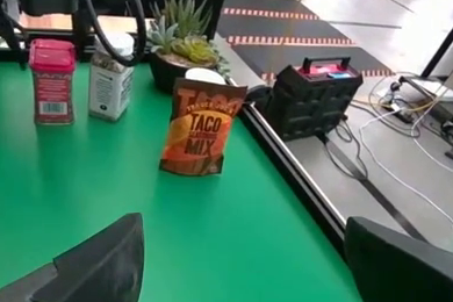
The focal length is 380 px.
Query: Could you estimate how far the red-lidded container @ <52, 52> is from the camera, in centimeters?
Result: Depth: 43.3 centimeters.
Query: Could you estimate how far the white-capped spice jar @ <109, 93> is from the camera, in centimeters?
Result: Depth: 47.1 centimeters.
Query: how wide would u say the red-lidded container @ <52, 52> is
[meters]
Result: It measures about 0.040 meters.
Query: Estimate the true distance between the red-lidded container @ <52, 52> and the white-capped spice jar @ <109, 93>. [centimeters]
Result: Roughly 7.8 centimeters.
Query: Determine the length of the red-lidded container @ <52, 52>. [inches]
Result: It's 3.9 inches long.
